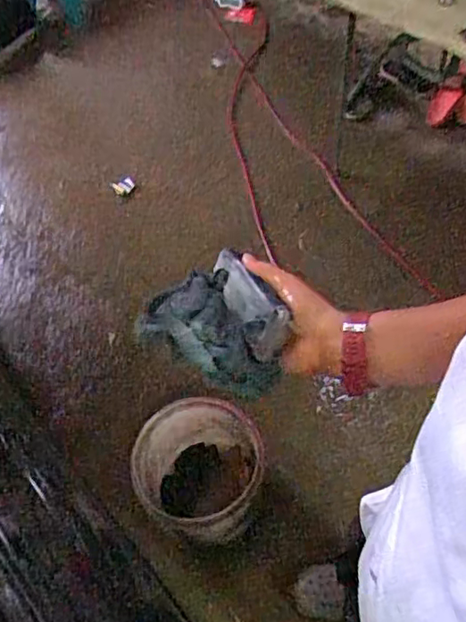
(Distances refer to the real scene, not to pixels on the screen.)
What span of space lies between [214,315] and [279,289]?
2.83 inches

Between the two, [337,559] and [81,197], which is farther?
[81,197]

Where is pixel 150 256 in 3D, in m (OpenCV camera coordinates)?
(-0.310, -0.202, 2.229)

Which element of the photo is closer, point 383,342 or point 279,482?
point 383,342

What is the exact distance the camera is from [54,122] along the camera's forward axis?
2641 millimetres

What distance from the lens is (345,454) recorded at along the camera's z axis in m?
1.463

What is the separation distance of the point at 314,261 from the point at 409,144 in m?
0.548

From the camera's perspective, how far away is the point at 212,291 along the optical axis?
2.090ft

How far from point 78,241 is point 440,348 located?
174.1 centimetres

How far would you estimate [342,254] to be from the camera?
2174 millimetres

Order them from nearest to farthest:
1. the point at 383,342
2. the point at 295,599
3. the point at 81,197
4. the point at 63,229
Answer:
the point at 383,342 < the point at 295,599 < the point at 63,229 < the point at 81,197

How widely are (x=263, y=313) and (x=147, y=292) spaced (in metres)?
1.474

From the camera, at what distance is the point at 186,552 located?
4.454 feet

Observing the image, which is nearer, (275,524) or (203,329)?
(203,329)

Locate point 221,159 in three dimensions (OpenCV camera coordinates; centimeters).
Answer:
(-4.0, -55.2, 216.2)

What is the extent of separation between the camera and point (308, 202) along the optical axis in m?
2.207

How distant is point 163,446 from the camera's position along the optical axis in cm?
146.8

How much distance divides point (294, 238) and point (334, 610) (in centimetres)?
130.9

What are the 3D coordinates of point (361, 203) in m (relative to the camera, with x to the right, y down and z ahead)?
(0.477, -0.399, 2.183)

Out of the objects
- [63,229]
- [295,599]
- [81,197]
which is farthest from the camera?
[81,197]

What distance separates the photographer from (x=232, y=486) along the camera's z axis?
1517 mm

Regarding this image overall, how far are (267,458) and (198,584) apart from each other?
32.5cm

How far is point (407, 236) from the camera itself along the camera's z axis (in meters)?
2.223
